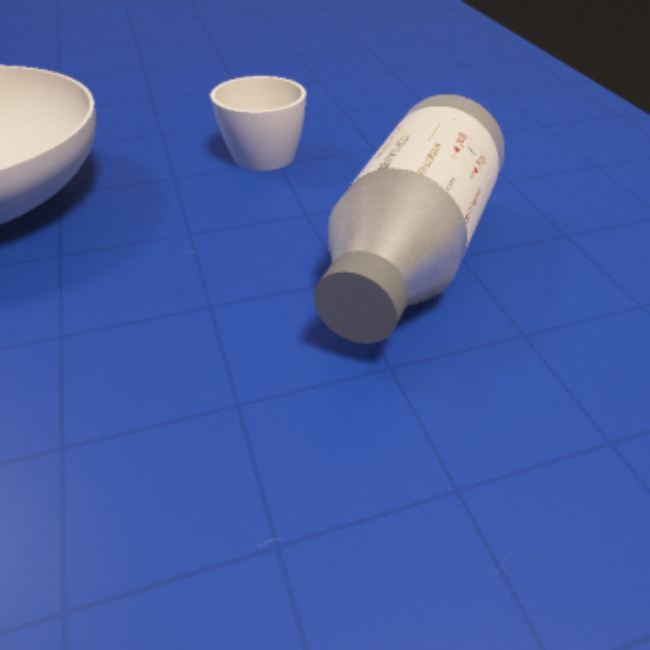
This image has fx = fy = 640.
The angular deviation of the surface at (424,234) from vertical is 40°.
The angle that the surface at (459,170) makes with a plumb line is 51°.
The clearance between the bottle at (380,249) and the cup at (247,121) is 5.5 centimeters.
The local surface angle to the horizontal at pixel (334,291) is 90°.
